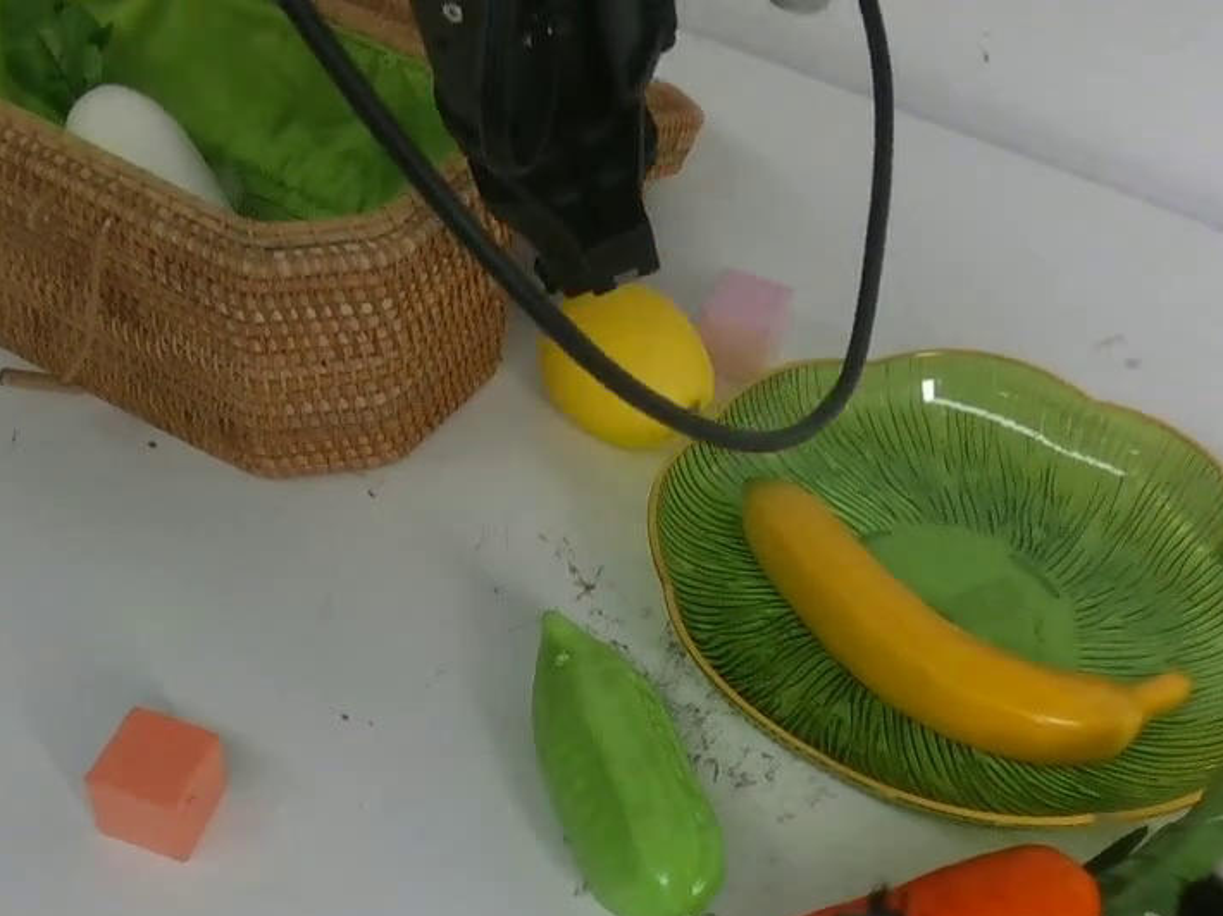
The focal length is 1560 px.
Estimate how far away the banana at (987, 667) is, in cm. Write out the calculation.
Actual span ≈ 15.5 cm
Edges: (755, 554), (1134, 739)
Span in the image = √((1134 − 755)² + (739 − 554)²) = 422 px
Distance from the camera = focal length × actual span ÷ span in the image = 1560 × 15.5 ÷ 422 = 57.3 cm
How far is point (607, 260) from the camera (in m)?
0.448
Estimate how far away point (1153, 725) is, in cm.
59.1
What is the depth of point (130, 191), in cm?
61.1
